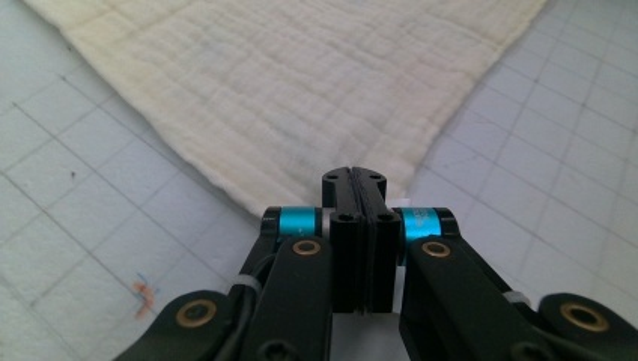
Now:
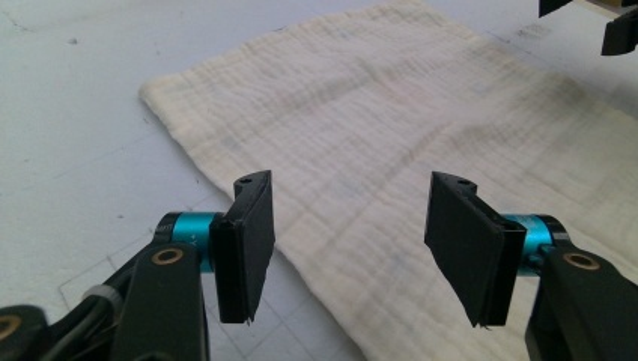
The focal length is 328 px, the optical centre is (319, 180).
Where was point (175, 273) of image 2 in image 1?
on the gripper
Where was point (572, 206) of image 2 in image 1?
[512, 23]
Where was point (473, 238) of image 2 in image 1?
on the gripper
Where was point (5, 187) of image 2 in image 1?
out of view
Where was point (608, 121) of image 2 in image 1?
out of view
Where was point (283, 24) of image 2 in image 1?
out of view
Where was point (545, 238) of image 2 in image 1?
on the gripper
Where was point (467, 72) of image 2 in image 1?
out of view
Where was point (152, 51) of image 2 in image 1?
out of view
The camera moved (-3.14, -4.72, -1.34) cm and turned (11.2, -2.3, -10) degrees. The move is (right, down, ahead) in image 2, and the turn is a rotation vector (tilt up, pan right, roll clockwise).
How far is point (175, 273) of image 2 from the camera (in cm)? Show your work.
Same point in image 1: it moves with the camera, so can't triangulate
Depth by eye ≈ 6.3 cm
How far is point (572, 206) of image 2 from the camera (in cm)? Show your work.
Same point in image 1: (512, 23)
Lens distortion: small
Corrected for the turn = (512, 23) rotated by (-11.2, 2.3, 10) degrees = (536, 127)
Disparity in y = 127 − 206 = -79 px
Pixels from centre = 127 − 180 = -53 px
Depth = (focal length × move down − pixels from centre × move ahead) ÷ disparity = (328 × (-4.72) − (-53) × (-1.34)) ÷ (-79) = (-1548.16 − 71.02) ÷ (-79) = -1619.18 ÷ (-79) = 20.5 cm
